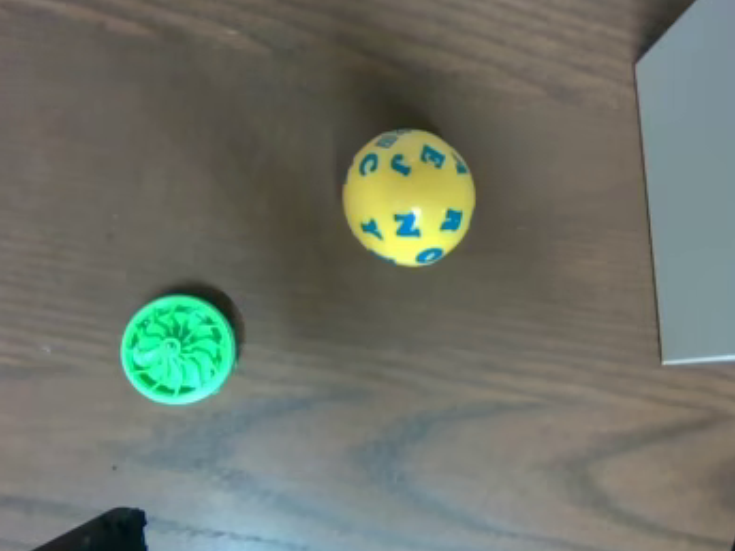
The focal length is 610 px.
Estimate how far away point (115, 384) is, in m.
0.304
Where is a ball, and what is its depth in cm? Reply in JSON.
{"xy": [408, 183], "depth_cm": 27.5}
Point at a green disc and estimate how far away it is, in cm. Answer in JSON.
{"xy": [177, 337], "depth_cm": 28.7}
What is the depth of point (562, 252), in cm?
35.4
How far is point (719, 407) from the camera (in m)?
0.361
